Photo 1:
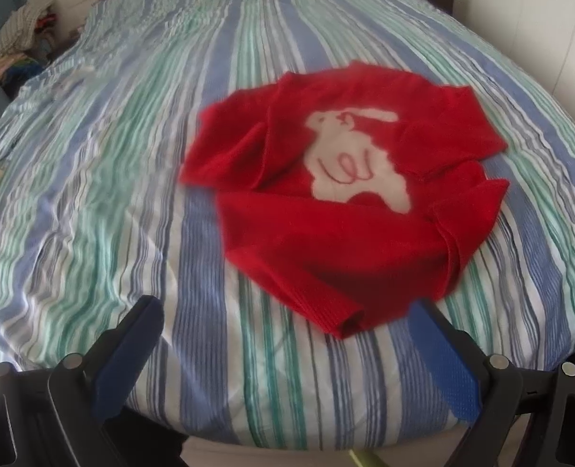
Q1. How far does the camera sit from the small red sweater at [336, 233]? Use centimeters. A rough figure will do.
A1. 30 cm

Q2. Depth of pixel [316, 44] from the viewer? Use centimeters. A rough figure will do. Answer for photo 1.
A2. 55 cm

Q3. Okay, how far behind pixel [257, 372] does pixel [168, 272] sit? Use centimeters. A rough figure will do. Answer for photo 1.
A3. 6 cm

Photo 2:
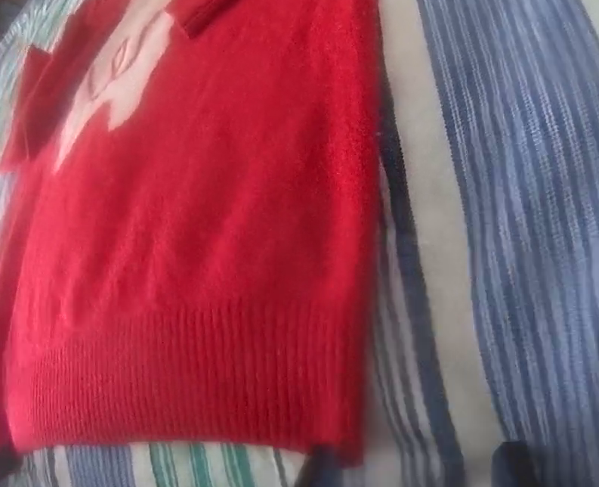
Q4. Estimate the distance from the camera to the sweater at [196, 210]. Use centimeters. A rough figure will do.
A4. 17 cm

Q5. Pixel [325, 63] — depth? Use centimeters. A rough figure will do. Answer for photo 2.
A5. 16 cm

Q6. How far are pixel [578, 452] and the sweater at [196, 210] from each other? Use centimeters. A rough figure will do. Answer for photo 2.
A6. 15 cm

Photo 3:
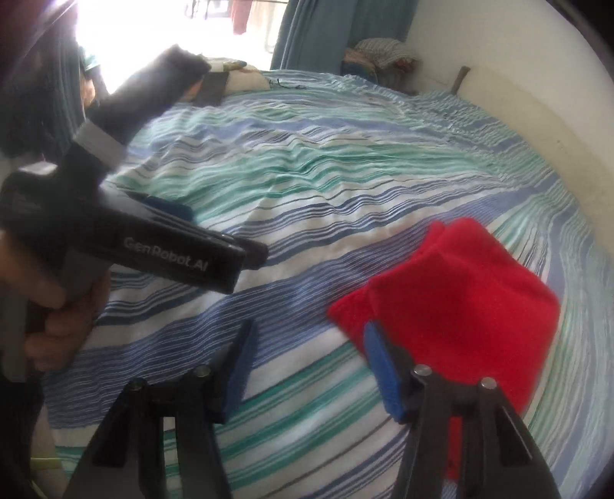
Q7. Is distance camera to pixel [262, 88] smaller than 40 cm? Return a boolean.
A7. false

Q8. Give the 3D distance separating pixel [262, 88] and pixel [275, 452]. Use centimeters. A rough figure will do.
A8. 73 cm

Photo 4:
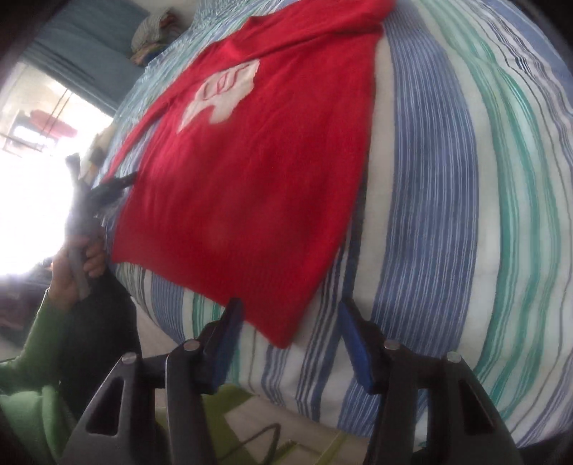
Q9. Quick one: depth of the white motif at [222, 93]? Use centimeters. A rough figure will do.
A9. 19 cm

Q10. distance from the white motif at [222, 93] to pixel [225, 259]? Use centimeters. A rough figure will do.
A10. 19 cm

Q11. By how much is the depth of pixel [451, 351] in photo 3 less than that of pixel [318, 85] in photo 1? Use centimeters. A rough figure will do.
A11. 31 cm

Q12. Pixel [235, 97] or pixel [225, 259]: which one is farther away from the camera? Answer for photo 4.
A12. pixel [235, 97]

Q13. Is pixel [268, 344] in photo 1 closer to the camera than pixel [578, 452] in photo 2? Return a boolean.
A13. false

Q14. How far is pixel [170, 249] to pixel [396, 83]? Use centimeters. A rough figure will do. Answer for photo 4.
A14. 22 cm

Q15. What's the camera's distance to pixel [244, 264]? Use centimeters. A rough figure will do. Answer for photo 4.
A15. 13 cm

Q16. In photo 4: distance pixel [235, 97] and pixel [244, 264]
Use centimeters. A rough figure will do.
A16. 17 cm

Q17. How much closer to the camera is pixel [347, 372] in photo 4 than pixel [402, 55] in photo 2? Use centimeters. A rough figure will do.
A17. 4 cm

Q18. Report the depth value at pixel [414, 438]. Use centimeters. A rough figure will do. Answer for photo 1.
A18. 21 cm

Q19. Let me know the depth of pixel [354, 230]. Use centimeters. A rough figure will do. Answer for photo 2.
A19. 13 cm

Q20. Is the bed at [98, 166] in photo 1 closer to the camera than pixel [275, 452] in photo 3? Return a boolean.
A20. false

